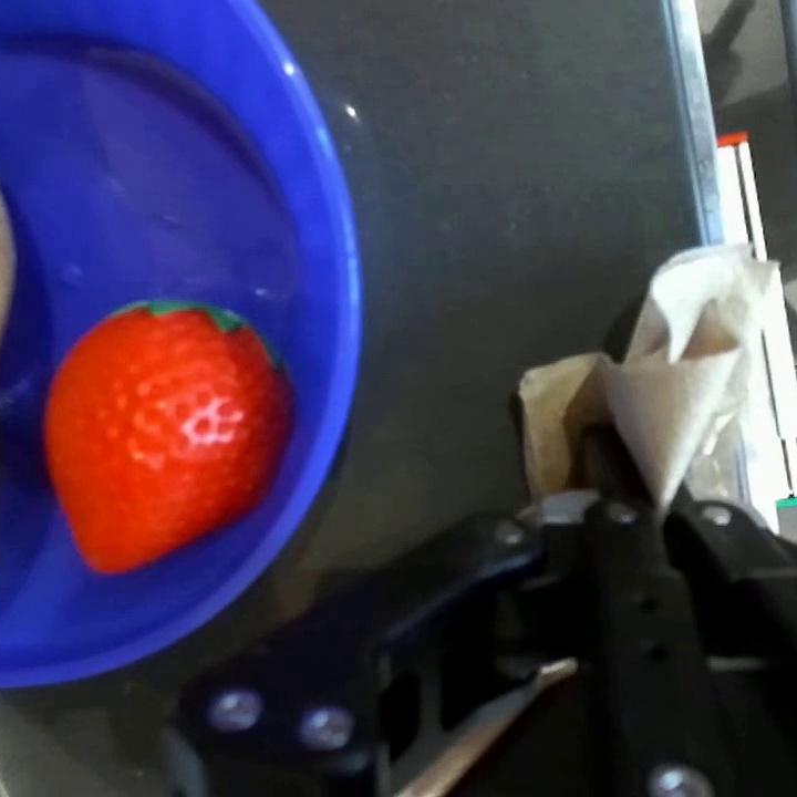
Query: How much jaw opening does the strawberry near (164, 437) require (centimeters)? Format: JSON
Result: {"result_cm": 4.2}
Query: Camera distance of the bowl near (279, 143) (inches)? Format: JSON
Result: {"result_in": 5.9}
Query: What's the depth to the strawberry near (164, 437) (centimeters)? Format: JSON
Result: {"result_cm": 13.4}
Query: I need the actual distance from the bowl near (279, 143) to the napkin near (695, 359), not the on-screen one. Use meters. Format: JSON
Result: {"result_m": 0.085}
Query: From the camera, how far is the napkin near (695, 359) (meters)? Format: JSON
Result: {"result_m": 0.137}
